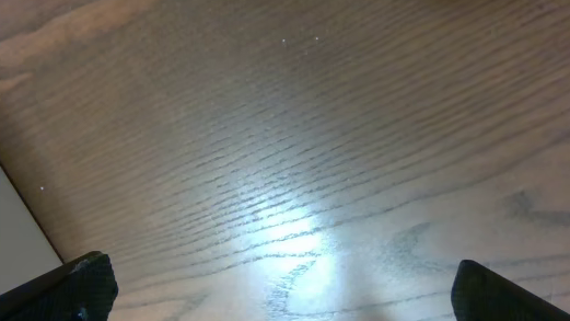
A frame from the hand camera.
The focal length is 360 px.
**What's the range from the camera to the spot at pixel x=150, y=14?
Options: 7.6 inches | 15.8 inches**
7.6 inches

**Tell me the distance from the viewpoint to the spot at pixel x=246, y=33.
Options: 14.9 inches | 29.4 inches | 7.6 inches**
7.6 inches

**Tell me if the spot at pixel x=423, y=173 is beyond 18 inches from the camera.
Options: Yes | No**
No

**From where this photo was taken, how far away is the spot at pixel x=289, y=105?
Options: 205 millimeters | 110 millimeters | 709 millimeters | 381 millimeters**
205 millimeters

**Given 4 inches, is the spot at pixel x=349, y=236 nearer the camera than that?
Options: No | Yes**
No

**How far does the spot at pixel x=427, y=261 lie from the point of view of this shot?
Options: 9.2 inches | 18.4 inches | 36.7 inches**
9.2 inches

